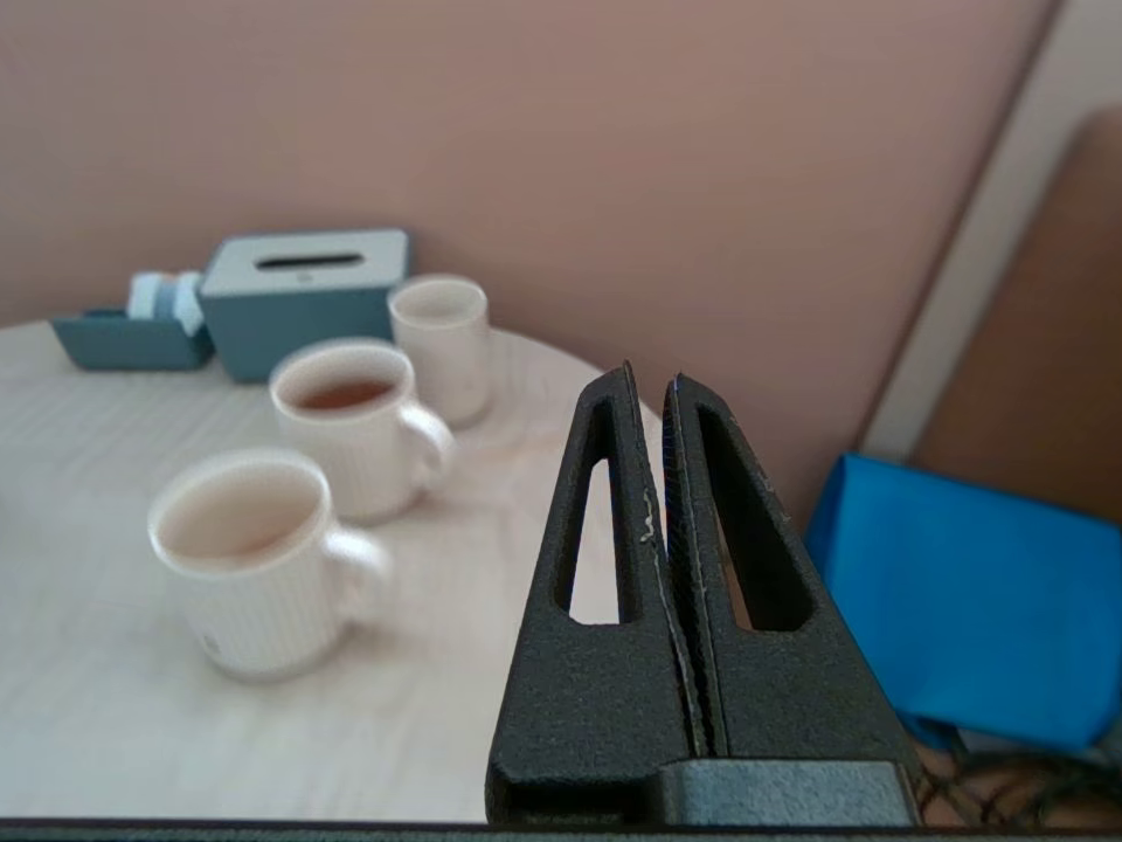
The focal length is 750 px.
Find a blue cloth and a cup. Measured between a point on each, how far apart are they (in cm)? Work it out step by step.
Blue cloth: at (972, 574), depth ≈ 74.8 cm
Cup: at (276, 571), depth ≈ 38.7 cm
Difference across the image ≈ 54.9 cm
Depth difference = 74.8 − 38.7 = 36.1 cm
Straight-line distance = √(difference across the image² + depth difference²) = √(54.9² + 36.1²) = 65.7 cm
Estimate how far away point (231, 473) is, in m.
0.44
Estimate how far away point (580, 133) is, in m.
0.67
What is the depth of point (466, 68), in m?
0.64
